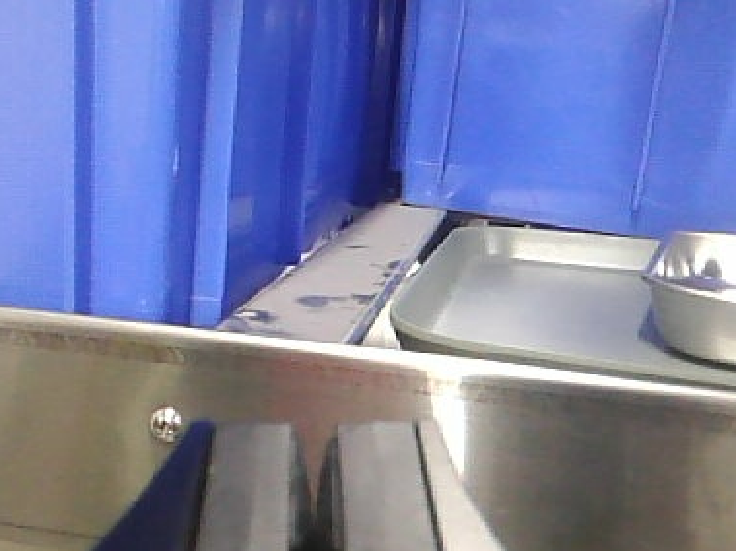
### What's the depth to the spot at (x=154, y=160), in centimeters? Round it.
Somewhere near 29 centimeters.

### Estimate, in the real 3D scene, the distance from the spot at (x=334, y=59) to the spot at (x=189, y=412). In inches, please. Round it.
It's about 10 inches.

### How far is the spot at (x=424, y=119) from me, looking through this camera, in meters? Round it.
It's 0.53 meters away.

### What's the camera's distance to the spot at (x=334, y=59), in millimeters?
Roughly 475 millimeters.

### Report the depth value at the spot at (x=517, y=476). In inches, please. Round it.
It's 10 inches away.

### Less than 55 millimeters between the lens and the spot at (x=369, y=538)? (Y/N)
N

